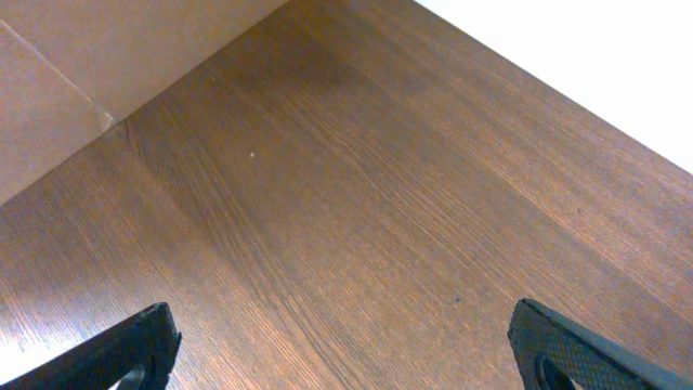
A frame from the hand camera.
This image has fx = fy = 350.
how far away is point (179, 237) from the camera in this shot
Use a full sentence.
From the look of it, point (179, 237) is 0.383m from the camera.

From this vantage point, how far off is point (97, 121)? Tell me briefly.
The z-distance from the camera to point (97, 121) is 0.427m.

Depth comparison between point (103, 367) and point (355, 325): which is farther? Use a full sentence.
In terms of distance to the camera, between point (103, 367) and point (355, 325) the larger belongs to point (355, 325).

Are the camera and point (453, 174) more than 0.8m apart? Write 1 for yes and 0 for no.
0

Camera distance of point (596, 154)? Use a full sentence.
Relative to the camera, point (596, 154) sits at a depth of 0.400m.

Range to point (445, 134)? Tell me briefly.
In camera coordinates, point (445, 134) has a depth of 0.419m.

